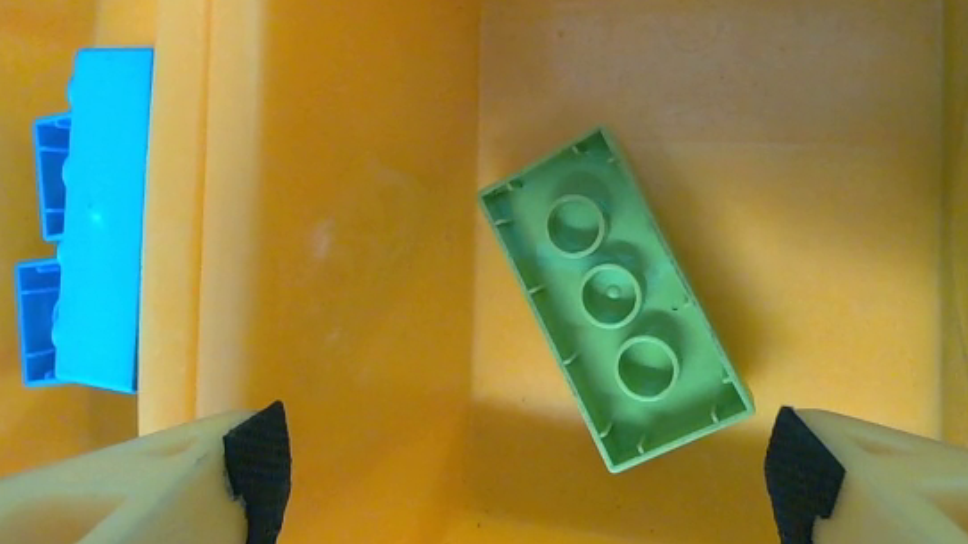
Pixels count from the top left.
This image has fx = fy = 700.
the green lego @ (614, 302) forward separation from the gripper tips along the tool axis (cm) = 4
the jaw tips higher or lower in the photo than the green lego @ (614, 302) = lower
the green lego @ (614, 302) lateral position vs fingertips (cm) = right: 2
